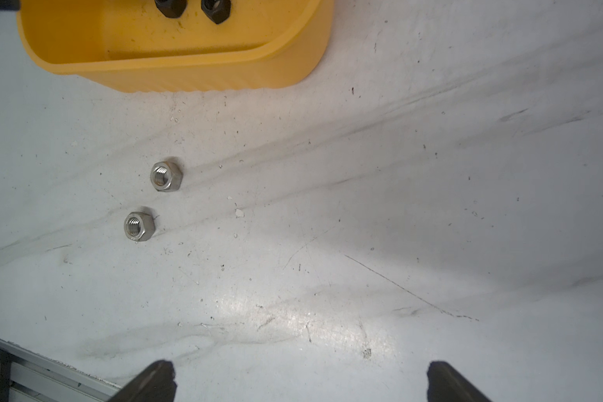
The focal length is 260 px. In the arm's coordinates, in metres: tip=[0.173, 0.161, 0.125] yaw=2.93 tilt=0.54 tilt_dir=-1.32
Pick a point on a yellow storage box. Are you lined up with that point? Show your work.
Yellow storage box: pixel (103, 36)
Going straight down, the gripper lands at: (339, 298)
Offset right in the picture ≈ -0.226 m
Offset up in the picture ≈ 0.223 m
Picture right, in the arm's axes = (cos(yaw), sin(yaw)) = (cos(2.93), sin(2.93)) = (-0.978, 0.210)
Picture up, in the arm's axes = (-sin(yaw), cos(yaw)) = (-0.210, -0.978)
Move = offset right × picture right + offset up × picture up = -0.226 × (-0.978, 0.210) + 0.223 × (-0.210, -0.978) = (0.174, -0.266) m
Goal = tip + move = (0.173, 0.161) + (0.174, -0.266) = (0.347, -0.105) m
Length of the move = √(0.174² + (-0.266)²) = 0.318 m
Lined up (within 0.02 m)? 0.318 ≥ 0.02, so no
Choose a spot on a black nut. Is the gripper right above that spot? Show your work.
Black nut: pixel (173, 8)
Going straight down, the gripper lands at: (339, 298)
Offset right in the picture ≈ -0.142 m
Offset up in the picture ≈ 0.227 m
Picture right, in the arm's axes = (cos(yaw), sin(yaw)) = (cos(2.93), sin(2.93)) = (-0.978, 0.210)
Picture up, in the arm's axes = (-sin(yaw), cos(yaw)) = (-0.210, -0.978)
Move = offset right × picture right + offset up × picture up = -0.142 × (-0.978, 0.210) + 0.227 × (-0.210, -0.978) = (0.091, -0.252) m
Goal = tip + move = (0.173, 0.161) + (0.091, -0.252) = (0.264, -0.091) m
Length of the move = √(0.091² + (-0.252)²) = 0.268 m
Lined up (within 0.02 m)? 0.268 ≥ 0.02, so no
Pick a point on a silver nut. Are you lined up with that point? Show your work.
Silver nut: pixel (166, 175)
Going straight down, the gripper lands at: (339, 298)
Offset right in the picture ≈ -0.160 m
Offset up in the picture ≈ 0.096 m
Picture right, in the arm's axes = (cos(yaw), sin(yaw)) = (cos(2.93), sin(2.93)) = (-0.978, 0.210)
Picture up, in the arm's axes = (-sin(yaw), cos(yaw)) = (-0.210, -0.978)
Move = offset right × picture right + offset up × picture up = -0.160 × (-0.978, 0.210) + 0.096 × (-0.210, -0.978) = (0.136, -0.127) m
Goal = tip + move = (0.173, 0.161) + (0.136, -0.127) = (0.309, 0.034) m
Length of the move = √(0.136² + (-0.127)²) = 0.186 m
Lined up (within 0.02 m)? 0.186 ≥ 0.02, so no
